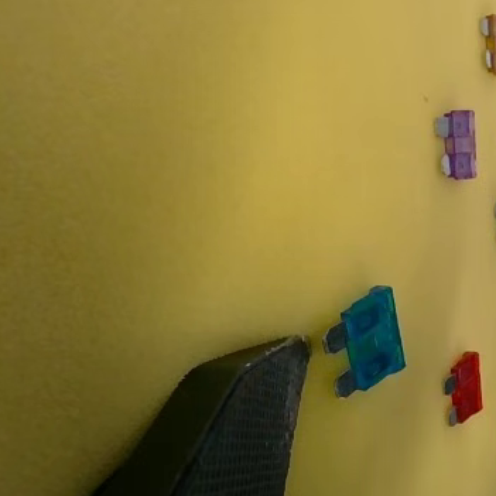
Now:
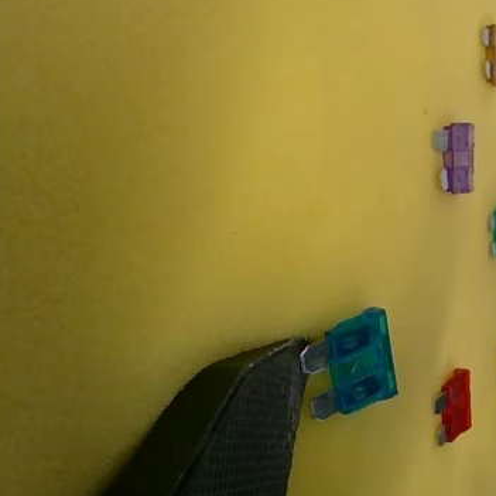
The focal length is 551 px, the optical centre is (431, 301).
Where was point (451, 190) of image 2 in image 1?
[454, 175]
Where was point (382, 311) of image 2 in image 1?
[388, 289]
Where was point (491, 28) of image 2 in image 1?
[490, 19]
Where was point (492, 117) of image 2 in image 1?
[495, 106]
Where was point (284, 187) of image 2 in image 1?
[285, 166]
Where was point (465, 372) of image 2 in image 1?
[474, 354]
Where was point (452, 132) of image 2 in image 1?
[453, 118]
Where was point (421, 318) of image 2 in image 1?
[428, 299]
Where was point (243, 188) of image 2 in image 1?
[245, 166]
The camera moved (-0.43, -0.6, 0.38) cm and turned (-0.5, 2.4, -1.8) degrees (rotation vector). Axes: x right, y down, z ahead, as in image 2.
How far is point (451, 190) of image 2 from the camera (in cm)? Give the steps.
Same point in image 1: (454, 175)
Lens distortion: small
With the camera's turn undone = (454, 175) rotated by (0.5, -2.4, 1.8) degrees = (435, 170)
Shift in y = 170 - 190 = -20 px
Pixels from centre = 170 - 301 = -131 px
Depth = (focal length * move down - pixels from centre * move ahead) / shift = (551 * (-0.6) - (-131) * 0.38) / (-20) = (-330.6 - (-49.78)) / (-20) = -280.82 / (-20) = 14.0 cm
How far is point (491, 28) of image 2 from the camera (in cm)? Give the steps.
Same point in image 1: (490, 19)
Lens distortion: small
With the camera's turn undone = (490, 19) rotated by (0.5, -2.4, 1.8) degrees = (476, 16)
Shift in x = 476 - 491 = -15 px
Pixels from centre = 476 - 431 = 45 px
Depth = (focal length * move right - pixels from centre * move ahead) / shift = (551 * (-0.43) - 45 * 0.38) / (-15) = (-236.93 - 17.1) / (-15) = -254.03 / (-15) = 16.9 cm
